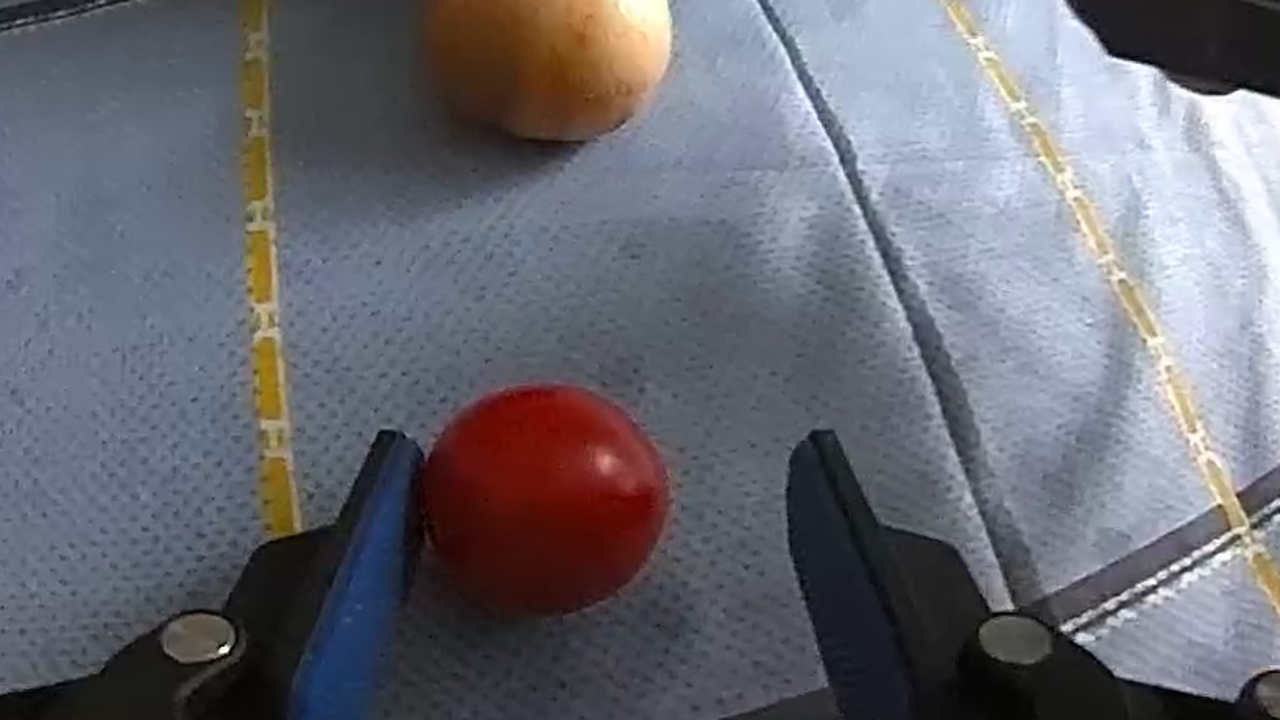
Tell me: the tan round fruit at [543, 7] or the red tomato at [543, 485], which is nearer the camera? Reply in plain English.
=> The nearer one is the red tomato.
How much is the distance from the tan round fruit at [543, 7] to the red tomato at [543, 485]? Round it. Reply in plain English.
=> Somewhere around 3in.
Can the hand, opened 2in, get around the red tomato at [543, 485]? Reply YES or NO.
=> YES
